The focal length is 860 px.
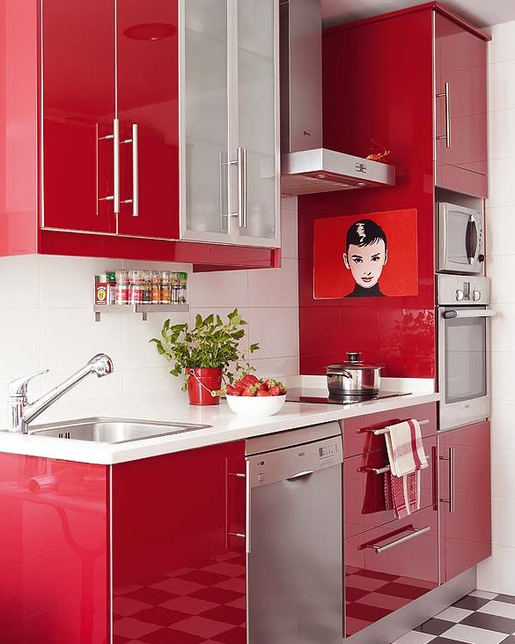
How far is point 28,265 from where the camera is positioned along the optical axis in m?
2.73

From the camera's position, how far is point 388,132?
3692 millimetres

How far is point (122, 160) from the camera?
2510 millimetres

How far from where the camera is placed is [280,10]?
3.32 meters

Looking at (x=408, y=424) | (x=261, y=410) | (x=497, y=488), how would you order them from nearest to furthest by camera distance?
1. (x=261, y=410)
2. (x=408, y=424)
3. (x=497, y=488)

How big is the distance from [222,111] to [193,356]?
0.89 meters

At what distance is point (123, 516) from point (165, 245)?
93 centimetres

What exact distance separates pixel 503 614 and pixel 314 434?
1461mm

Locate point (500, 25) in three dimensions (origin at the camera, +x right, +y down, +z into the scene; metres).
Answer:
(1.11, -1.36, 3.94)

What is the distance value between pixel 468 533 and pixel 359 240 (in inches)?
54.0

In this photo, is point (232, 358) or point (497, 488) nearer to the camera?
point (232, 358)

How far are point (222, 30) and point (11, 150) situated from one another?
92 centimetres

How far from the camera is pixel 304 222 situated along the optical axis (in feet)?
12.9

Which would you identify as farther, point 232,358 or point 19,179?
point 232,358

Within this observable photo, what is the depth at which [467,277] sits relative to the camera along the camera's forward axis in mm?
3771

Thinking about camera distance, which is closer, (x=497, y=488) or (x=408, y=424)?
(x=408, y=424)

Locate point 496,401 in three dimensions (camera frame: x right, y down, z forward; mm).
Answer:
(1102, 365, 3955)

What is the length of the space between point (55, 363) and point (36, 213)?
2.22 ft

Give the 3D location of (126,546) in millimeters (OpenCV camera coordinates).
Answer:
(-327, 560, 2138)

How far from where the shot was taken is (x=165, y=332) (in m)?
3.17

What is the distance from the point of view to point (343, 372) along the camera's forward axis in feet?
11.1

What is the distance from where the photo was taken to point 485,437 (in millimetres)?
3901

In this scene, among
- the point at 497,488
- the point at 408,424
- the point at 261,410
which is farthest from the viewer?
the point at 497,488
